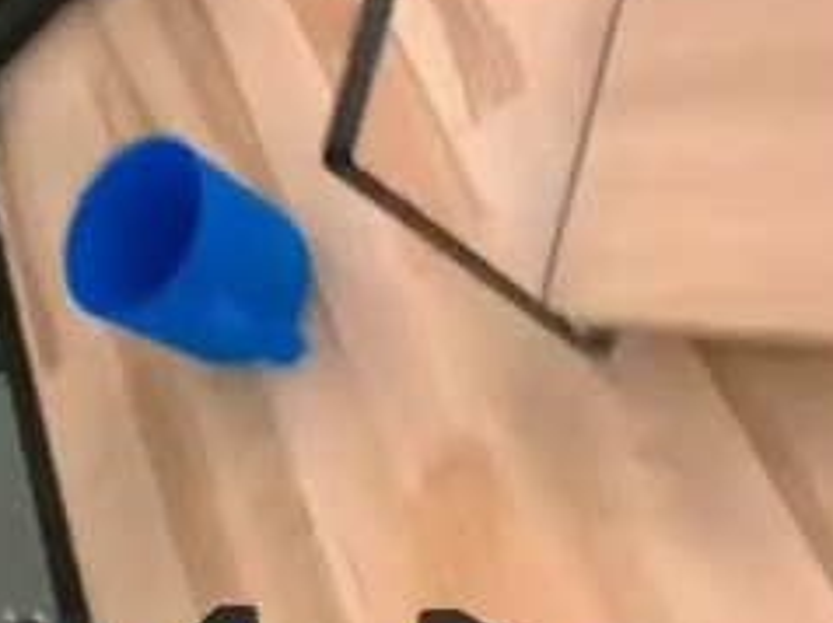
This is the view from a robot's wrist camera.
| the blue mug at (236, 257) measured width | 77 mm. |
| estimated depth of the blue mug at (236, 257) | 487 mm. |
| the blue mug at (236, 257) longest visible dimension | 112 mm. |
